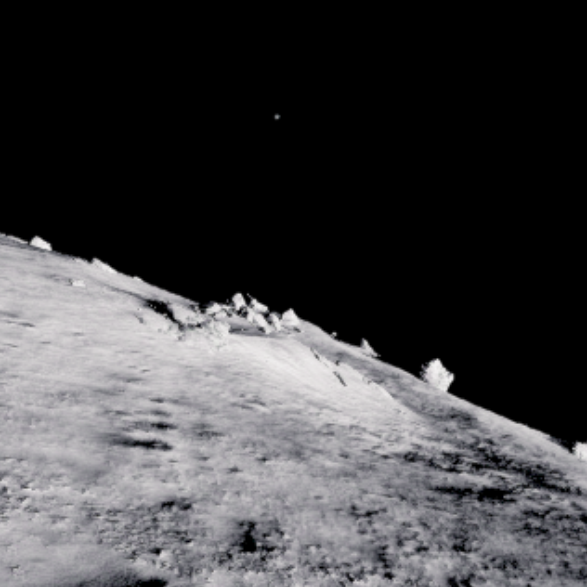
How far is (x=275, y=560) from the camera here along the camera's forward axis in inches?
304

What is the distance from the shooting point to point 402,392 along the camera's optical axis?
3905 cm

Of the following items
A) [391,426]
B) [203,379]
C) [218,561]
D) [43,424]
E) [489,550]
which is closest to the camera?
[218,561]

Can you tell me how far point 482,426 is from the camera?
36518 mm

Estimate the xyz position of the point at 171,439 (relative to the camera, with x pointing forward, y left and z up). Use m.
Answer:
(10.81, 2.26, -2.58)

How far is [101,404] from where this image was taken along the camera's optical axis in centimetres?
1118

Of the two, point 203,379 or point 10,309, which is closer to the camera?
point 10,309

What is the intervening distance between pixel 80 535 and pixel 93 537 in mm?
145

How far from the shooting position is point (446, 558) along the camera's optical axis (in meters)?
10.3

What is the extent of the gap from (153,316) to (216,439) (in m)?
7.85

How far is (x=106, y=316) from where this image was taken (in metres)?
17.5

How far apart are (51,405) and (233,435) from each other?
4.03m

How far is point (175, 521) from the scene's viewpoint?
301 inches

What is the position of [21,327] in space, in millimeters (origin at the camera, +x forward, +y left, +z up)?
(13620, 6600, -865)

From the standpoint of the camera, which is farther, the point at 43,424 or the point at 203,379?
the point at 203,379

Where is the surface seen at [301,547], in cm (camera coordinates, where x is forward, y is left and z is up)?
(843, 0, -327)

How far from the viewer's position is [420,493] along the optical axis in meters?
14.1

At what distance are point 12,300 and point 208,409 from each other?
623 centimetres

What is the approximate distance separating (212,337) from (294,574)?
40.9 ft

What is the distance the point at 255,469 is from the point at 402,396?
27.2 metres

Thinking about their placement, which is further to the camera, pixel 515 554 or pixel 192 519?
pixel 515 554

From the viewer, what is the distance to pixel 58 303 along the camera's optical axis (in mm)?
16613

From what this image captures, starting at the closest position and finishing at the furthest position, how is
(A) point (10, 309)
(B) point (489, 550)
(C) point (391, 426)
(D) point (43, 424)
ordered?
(D) point (43, 424) < (B) point (489, 550) < (A) point (10, 309) < (C) point (391, 426)
